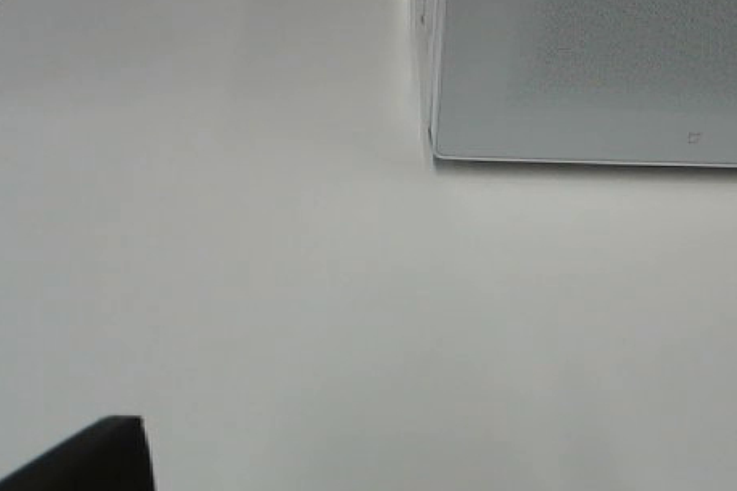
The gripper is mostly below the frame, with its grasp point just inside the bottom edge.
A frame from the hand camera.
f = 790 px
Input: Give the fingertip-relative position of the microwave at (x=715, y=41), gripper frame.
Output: 14.3 centimeters right, 2.9 centimeters up, 37.5 centimeters forward
